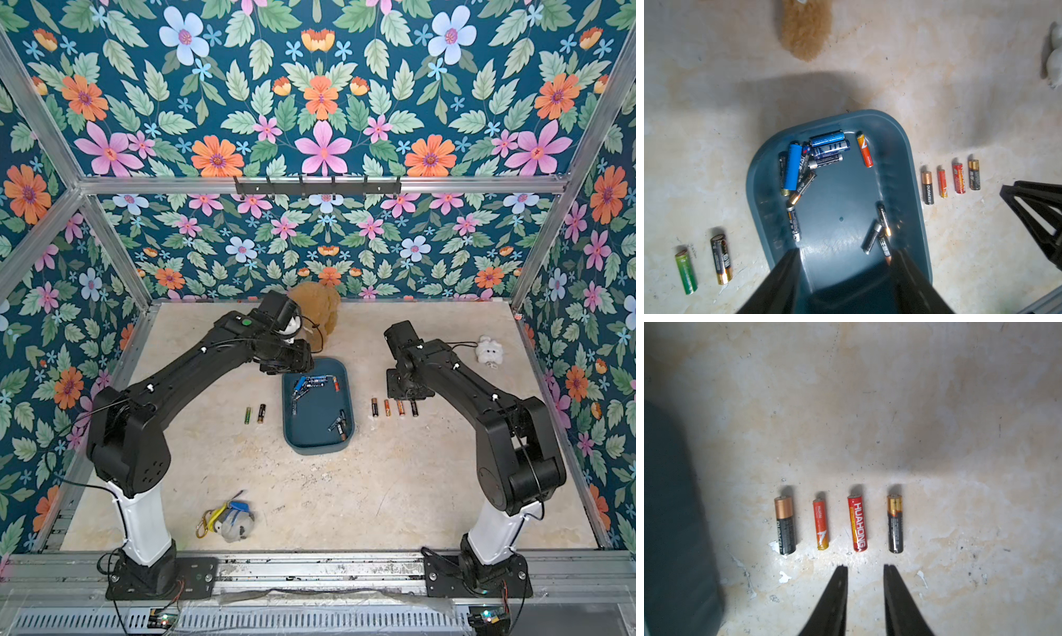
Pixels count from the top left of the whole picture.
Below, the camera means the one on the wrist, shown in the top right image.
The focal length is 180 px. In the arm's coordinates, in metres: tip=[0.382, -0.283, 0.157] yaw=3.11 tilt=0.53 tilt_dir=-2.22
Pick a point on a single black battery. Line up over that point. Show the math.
Single black battery: pixel (794, 223)
Where the gripper would land: (815, 195)
Gap right in the picture ≈ -0.027 m
Gap up in the picture ≈ -0.028 m
Picture right, in the arm's axes = (cos(yaw), sin(yaw)) = (cos(3.11), sin(3.11)) = (-1.000, 0.032)
Picture up, in the arm's axes = (-sin(yaw), cos(yaw)) = (-0.032, -1.000)
Move = gap right · picture right + gap up · picture up = -0.027 · (-1.000, 0.032) + (-0.028) · (-0.032, -1.000) = (0.028, 0.027) m
New position = tip + move = (0.382, -0.283) + (0.028, 0.027) = (0.410, -0.256) m
Distance to move = √(0.028² + 0.027²) = 0.039 m
Lined up already (within 0.02 m)? 0.039 ≥ 0.02, so no
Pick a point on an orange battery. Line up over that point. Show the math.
Orange battery: pixel (865, 149)
Where the gripper would land: (815, 195)
Gap right in the picture ≈ 0.064 m
Gap up in the picture ≈ 0.054 m
Picture right, in the arm's axes = (cos(yaw), sin(yaw)) = (cos(3.11), sin(3.11)) = (-1.000, 0.032)
Picture up, in the arm's axes = (-sin(yaw), cos(yaw)) = (-0.032, -1.000)
Move = gap right · picture right + gap up · picture up = 0.064 · (-1.000, 0.032) + 0.054 · (-0.032, -1.000) = (-0.066, -0.052) m
New position = tip + move = (0.382, -0.283) + (-0.066, -0.052) = (0.316, -0.335) m
Distance to move = √((-0.066)² + (-0.052)²) = 0.084 m
Lined up already (within 0.02 m)? 0.084 ≥ 0.02, so no
